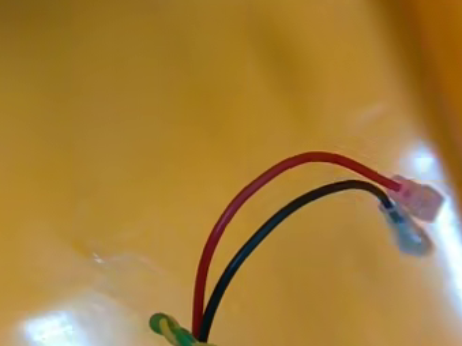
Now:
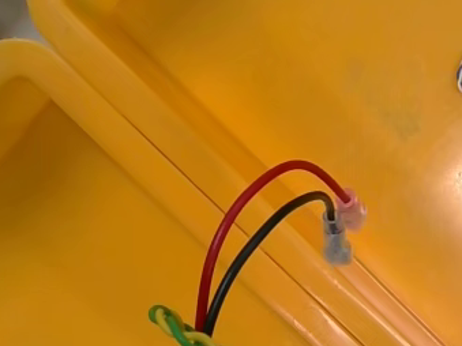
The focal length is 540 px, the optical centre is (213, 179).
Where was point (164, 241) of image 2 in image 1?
[332, 32]
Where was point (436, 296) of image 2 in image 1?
out of view
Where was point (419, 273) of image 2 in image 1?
out of view
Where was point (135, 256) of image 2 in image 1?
[278, 40]
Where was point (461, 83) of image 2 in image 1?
out of view
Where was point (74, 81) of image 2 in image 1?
out of view
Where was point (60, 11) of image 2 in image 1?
out of view
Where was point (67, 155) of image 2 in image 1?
out of view
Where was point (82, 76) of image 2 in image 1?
out of view
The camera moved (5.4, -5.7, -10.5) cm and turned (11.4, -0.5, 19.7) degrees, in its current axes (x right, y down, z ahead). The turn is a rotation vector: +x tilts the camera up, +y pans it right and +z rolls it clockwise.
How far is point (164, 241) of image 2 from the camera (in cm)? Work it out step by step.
In image 1: (332, 32)
Lens distortion: small
With the camera's turn undone = (332, 32) rotated by (-11.4, 0.5, -19.7) degrees = (296, 110)
Disparity in x = 296 − 164 = 132 px
Pixels from centre = 296 − 213 = 83 px
Depth = (focal length × move right − pixels from centre × move ahead) ÷ disparity = (540 × 5.4 − 83 × (-10.5)) ÷ 132 = (2916 − (-871.5)) ÷ 132 = 3787.5 ÷ 132 = 28.7 cm
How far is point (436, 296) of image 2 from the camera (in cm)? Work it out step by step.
In image 1: out of view, so can't triangulate
Depth by eye ≈ 28.8 cm
